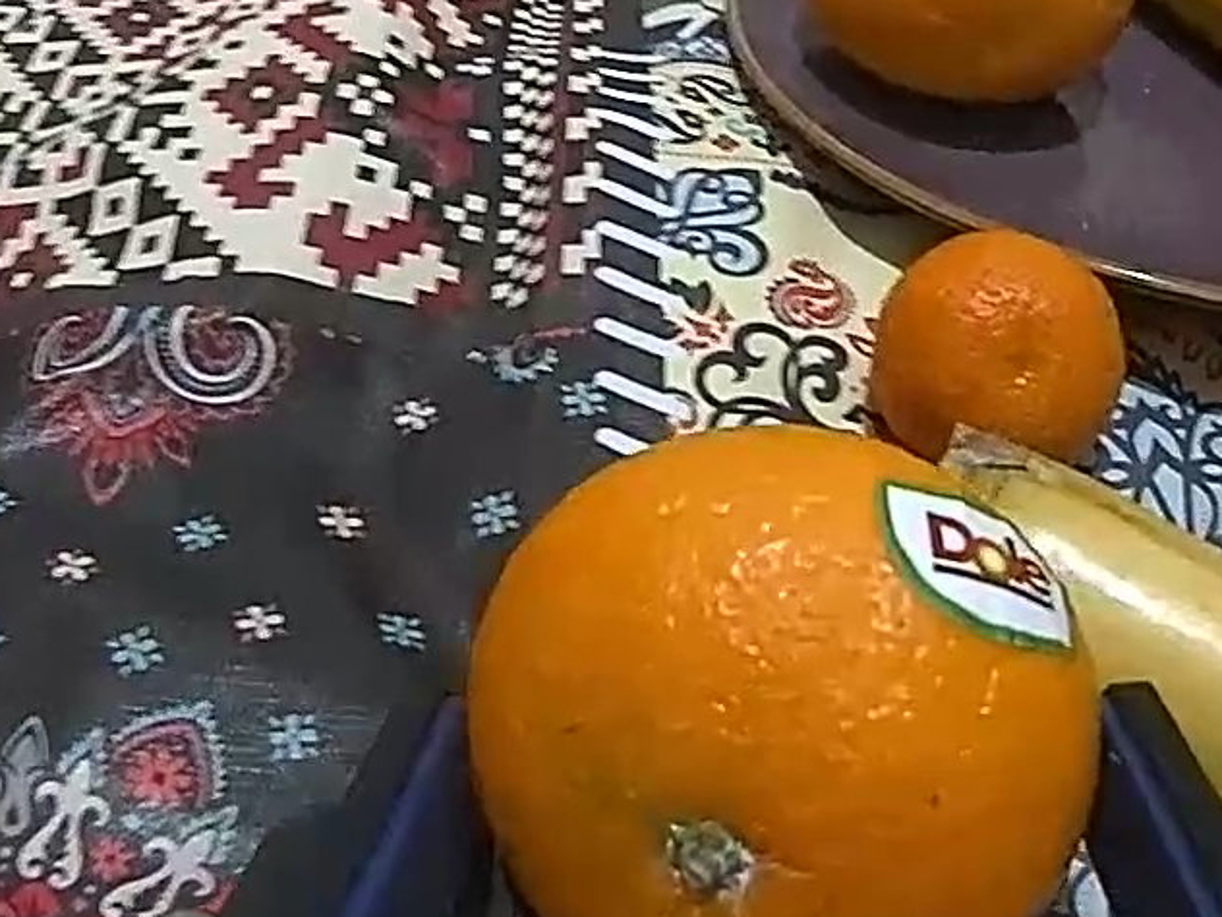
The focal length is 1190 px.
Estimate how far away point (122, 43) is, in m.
0.212
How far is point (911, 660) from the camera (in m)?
0.091
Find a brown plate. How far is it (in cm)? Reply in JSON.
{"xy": [1170, 173], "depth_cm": 22.4}
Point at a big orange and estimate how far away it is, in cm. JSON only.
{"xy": [784, 724], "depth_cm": 8.9}
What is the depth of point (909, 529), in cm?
9.8
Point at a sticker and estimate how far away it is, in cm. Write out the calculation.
Position in the image: (956, 548)
Opposite edges: (882, 497), (1074, 634)
Size in pixels = sqrt((1074 - 882)^2 + (634 - 497)^2) = 236 px
Physical size ≈ 2.1 cm
Distance = focal length * physical size / size in pixels = 1190 * 2.1 / 236 = 10.6 cm
